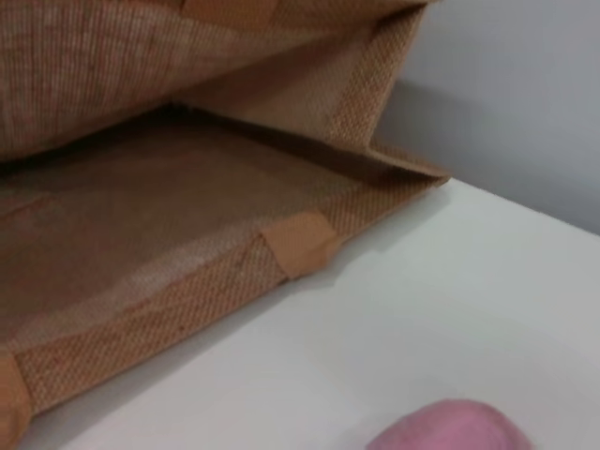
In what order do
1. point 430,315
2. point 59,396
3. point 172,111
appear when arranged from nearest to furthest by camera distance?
point 59,396, point 430,315, point 172,111

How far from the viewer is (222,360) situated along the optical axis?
0.25 metres

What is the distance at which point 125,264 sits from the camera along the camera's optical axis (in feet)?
0.95

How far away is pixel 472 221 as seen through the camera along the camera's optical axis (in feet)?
1.11

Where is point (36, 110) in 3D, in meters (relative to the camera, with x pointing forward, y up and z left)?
(0.284, 0.058, 0.134)

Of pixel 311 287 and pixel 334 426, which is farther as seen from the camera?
pixel 311 287

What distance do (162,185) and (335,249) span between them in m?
0.12

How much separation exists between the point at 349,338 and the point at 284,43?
150mm

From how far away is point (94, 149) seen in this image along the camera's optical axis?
0.38 metres

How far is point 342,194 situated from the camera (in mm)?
341

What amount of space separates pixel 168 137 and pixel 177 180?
0.06 m

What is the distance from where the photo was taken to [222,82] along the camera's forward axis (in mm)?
344

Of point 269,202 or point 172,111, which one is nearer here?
point 269,202

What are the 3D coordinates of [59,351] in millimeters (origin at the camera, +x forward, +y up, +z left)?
(238, -52, 102)

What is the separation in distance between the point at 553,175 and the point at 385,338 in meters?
0.18

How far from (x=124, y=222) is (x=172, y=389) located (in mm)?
113

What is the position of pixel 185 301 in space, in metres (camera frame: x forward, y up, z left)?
(0.269, -0.035, 0.057)

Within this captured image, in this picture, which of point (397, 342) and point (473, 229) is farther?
point (473, 229)

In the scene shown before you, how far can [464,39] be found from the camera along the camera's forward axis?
35.9 centimetres

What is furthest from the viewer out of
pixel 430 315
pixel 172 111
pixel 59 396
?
pixel 172 111

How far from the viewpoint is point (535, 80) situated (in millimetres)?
346

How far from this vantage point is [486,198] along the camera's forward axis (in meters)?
0.36

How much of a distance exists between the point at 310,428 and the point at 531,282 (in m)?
0.14
